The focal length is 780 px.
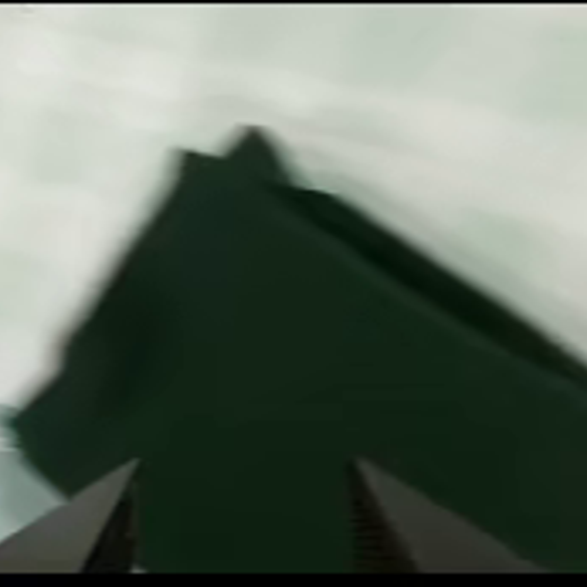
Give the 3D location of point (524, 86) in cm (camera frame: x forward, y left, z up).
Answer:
(31.7, -9.0, 8.1)

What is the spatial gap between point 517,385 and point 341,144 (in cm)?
12.8

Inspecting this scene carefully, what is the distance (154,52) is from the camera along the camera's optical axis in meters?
0.394

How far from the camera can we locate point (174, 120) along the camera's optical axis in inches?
15.14

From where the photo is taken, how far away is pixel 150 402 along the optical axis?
0.374 meters

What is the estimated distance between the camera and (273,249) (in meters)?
0.360

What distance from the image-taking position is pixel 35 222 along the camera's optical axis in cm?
41.3

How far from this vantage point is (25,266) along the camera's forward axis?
1.351ft

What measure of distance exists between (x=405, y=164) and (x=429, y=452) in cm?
12.2

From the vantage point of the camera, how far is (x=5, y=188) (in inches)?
16.72

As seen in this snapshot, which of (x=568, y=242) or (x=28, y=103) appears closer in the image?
(x=568, y=242)

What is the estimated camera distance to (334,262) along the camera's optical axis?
34.7cm

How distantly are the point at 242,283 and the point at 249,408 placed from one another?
0.059 meters

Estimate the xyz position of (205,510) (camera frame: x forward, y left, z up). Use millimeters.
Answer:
(354, 41, -101)

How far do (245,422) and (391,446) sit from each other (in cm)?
6.8

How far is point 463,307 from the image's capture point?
0.326m

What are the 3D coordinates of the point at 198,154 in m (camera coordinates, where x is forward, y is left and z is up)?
(0.381, 0.046, 0.068)

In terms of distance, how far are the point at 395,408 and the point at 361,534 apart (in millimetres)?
148

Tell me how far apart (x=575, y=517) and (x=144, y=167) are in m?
0.250
